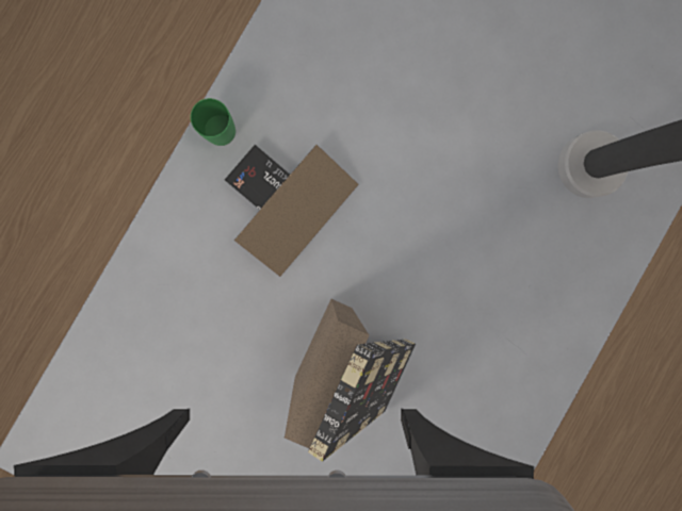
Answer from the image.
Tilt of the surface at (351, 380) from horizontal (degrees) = 23
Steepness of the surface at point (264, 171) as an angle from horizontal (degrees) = 0
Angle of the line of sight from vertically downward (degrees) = 3
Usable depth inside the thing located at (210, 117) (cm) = 5
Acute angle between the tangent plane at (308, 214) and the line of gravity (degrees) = 74
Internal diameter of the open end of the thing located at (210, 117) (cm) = 4
